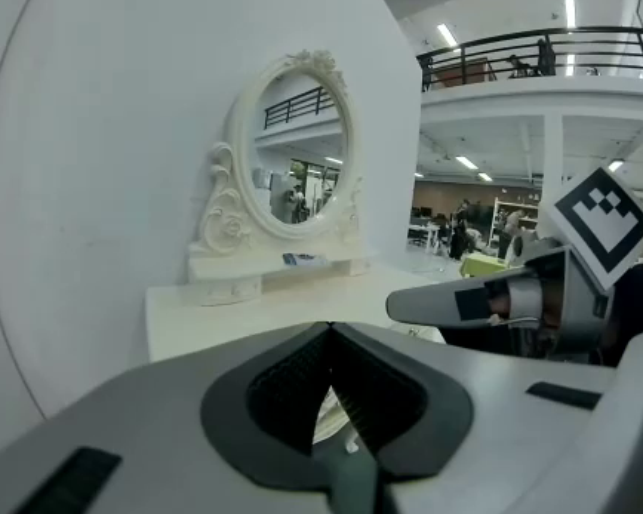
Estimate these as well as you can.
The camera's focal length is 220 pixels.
Of the surface at 462,236 and the surface at 502,46, the one farther from the camera is the surface at 462,236.
The surface at 375,79 is at a depth of 0.864 m.
Measured from the camera, the surface at 381,107 is 0.940 m away.
